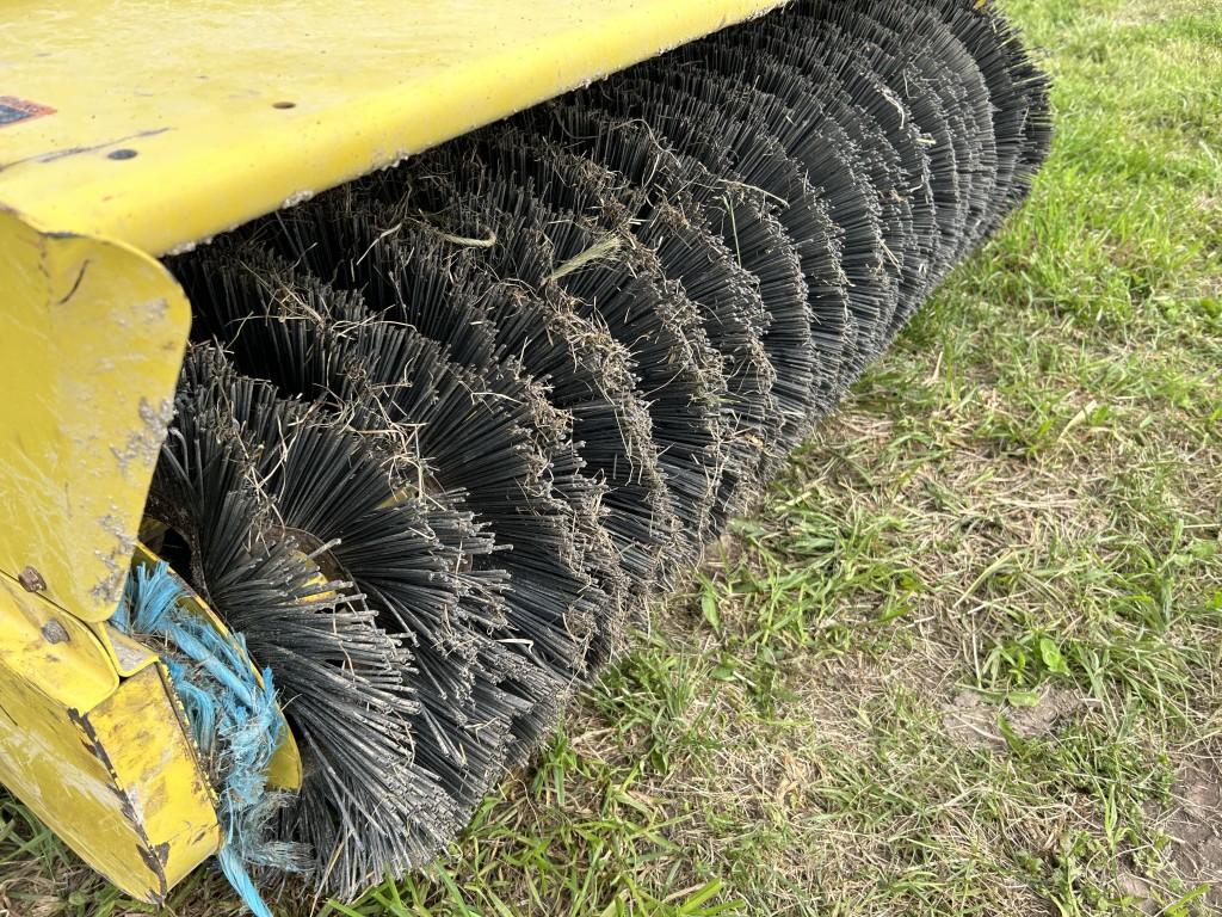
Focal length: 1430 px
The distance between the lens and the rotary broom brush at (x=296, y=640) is 157.9 centimetres.
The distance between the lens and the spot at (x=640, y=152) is 201.7 centimetres.
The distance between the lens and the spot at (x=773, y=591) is 232.0 centimetres.
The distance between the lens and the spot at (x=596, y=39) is 157.5 centimetres.
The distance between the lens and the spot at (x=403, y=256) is 170.5 centimetres.
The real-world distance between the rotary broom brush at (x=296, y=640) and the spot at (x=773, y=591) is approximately 96.0 centimetres.
